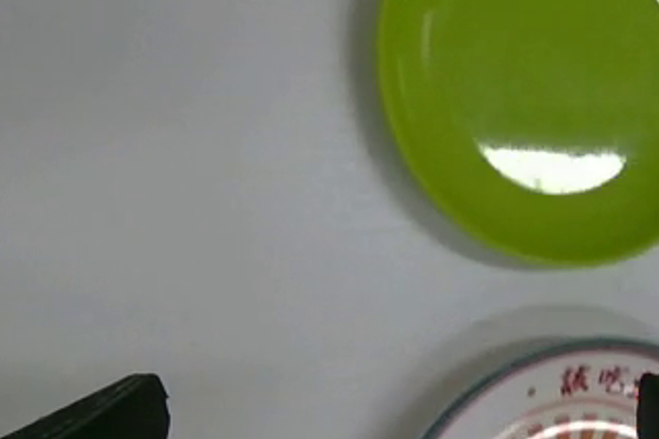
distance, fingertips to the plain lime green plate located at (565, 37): 201 mm
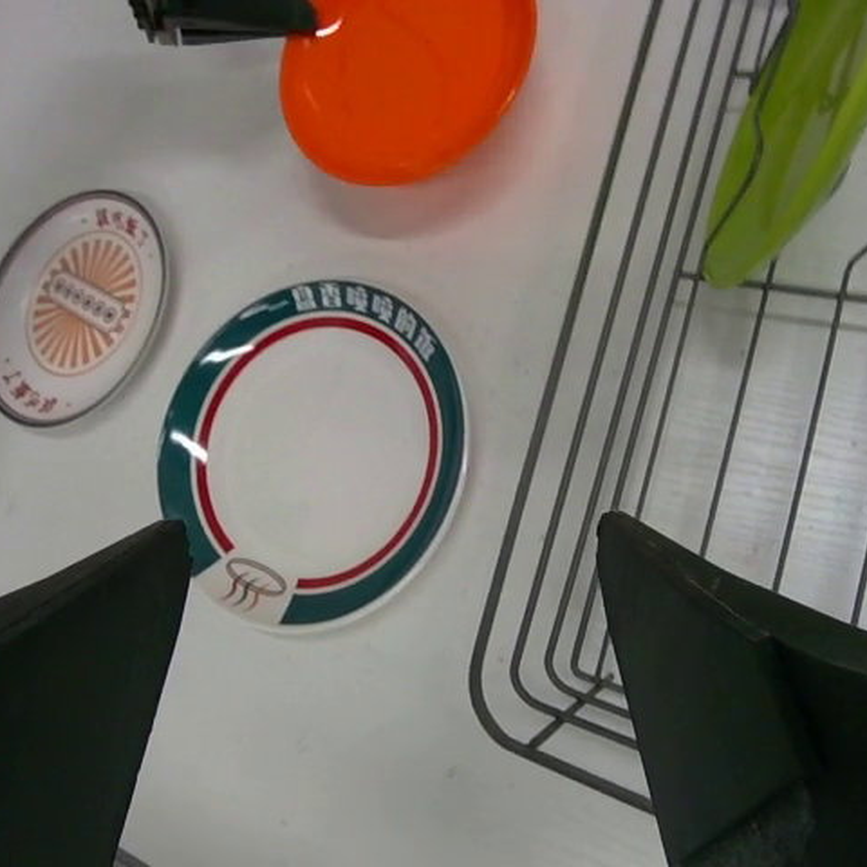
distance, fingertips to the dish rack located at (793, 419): 251 mm
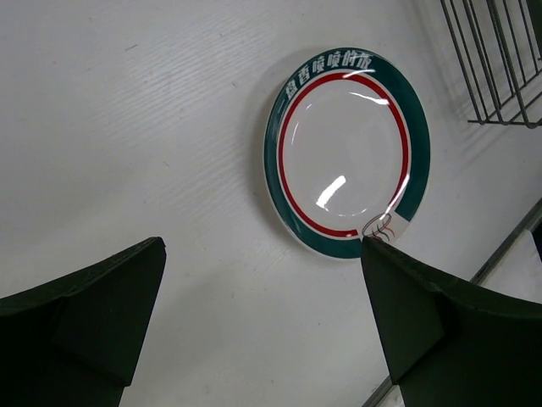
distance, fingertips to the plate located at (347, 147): 209 mm
